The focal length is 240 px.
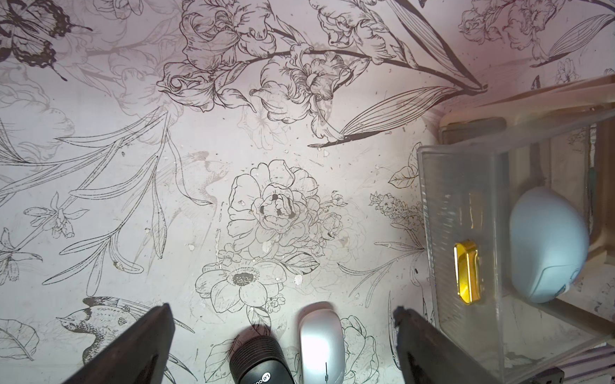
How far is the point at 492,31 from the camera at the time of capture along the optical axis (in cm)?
34.2

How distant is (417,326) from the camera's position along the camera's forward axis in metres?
0.09

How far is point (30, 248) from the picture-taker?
0.18 m

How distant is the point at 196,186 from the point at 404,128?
25.8 centimetres

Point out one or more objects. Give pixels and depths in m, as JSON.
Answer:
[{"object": "gold handle", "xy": [465, 271], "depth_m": 0.200}]

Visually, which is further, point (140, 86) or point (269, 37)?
point (269, 37)

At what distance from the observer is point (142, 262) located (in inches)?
8.65

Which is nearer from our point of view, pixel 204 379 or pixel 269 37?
pixel 269 37

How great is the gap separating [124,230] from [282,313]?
0.19 metres

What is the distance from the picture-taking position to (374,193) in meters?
0.31

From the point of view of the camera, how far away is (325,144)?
27.5 cm

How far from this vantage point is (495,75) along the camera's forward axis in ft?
1.16

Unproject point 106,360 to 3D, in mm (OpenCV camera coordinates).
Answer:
(-56, 45, 62)

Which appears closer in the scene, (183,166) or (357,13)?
(183,166)

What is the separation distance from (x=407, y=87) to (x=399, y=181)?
4.29 inches

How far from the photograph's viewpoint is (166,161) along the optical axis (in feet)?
0.71

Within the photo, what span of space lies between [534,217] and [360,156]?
16.9cm

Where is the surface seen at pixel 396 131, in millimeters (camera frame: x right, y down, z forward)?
(109, -71, 307)
